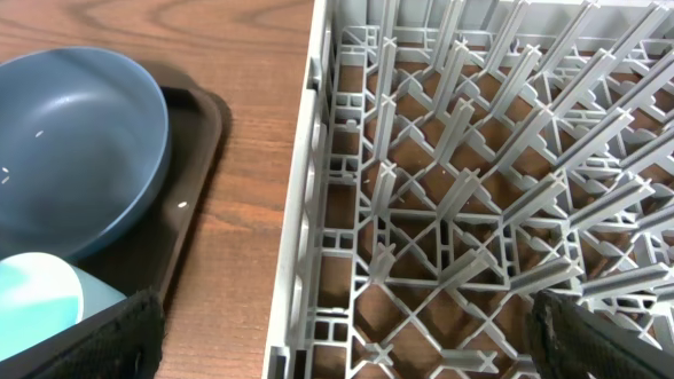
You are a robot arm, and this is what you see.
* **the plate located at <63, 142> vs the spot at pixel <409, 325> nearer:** The spot at pixel <409, 325>
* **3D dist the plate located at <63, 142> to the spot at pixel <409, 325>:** 34.6 cm
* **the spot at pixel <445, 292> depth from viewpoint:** 28.3 cm
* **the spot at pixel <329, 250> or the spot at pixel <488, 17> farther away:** The spot at pixel <488, 17>
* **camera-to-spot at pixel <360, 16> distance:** 36.8 cm
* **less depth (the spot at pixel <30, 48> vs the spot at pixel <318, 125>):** The spot at pixel <318, 125>
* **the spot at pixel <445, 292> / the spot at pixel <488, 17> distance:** 26.8 cm
